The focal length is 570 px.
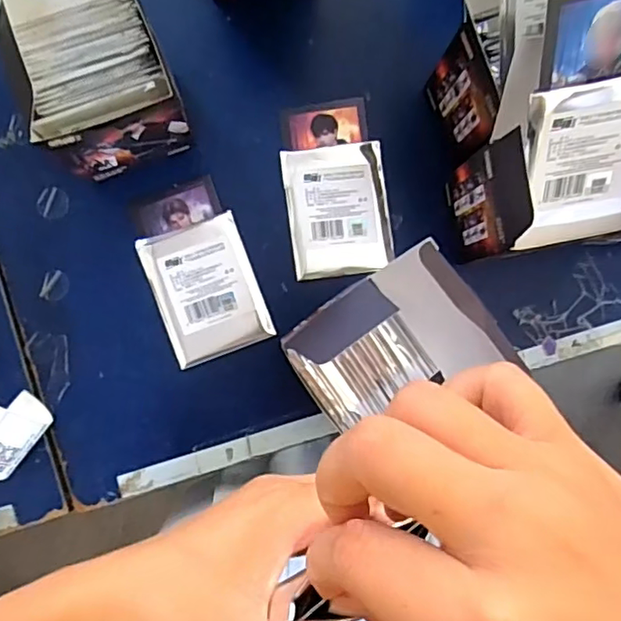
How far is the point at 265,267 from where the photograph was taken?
0.46 metres

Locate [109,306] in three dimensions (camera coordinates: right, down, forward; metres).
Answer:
(-0.159, -0.003, 0.450)

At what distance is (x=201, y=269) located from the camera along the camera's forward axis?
0.45 metres

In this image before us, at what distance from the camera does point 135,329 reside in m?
0.45

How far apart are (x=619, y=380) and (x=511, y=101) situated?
45.03 inches

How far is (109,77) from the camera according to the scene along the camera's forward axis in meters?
0.35

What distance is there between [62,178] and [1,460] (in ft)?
0.71

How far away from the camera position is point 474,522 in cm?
13.1

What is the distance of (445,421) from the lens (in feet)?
0.49

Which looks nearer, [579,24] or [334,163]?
[579,24]

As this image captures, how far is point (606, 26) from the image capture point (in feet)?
0.96

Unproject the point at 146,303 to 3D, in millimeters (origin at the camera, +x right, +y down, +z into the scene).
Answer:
(-129, -6, 451)

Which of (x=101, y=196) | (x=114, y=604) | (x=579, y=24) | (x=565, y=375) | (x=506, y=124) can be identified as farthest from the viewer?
(x=565, y=375)

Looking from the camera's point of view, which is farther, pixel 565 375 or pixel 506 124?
pixel 565 375

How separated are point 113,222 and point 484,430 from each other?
1.236 ft

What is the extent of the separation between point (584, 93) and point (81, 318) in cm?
38.0

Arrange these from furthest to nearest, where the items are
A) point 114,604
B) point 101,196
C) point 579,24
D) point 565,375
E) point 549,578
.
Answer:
point 565,375, point 101,196, point 579,24, point 114,604, point 549,578

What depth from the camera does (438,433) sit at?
0.15 m

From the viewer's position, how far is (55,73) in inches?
13.83

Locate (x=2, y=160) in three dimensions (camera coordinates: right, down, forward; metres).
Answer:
(-0.245, -0.119, 0.454)

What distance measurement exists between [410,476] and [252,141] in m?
0.37

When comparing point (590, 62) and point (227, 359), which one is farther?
point (227, 359)

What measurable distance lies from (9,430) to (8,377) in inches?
2.21
